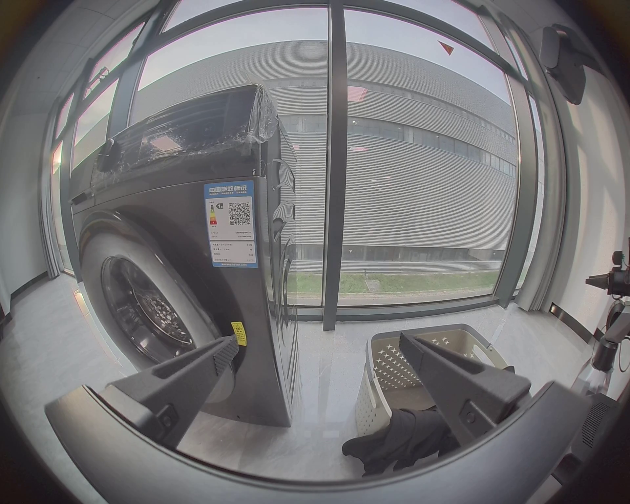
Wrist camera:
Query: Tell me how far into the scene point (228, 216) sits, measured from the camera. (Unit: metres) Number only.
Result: 0.193
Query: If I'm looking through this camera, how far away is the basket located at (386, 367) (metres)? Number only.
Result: 0.465
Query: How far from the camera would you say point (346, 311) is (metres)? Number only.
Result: 0.987
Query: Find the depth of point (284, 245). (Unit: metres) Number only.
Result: 0.349
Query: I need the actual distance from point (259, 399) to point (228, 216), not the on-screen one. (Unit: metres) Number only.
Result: 0.430
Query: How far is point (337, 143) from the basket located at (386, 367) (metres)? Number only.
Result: 0.831
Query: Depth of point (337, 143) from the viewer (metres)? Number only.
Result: 0.607
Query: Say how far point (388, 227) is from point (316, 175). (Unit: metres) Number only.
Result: 0.466
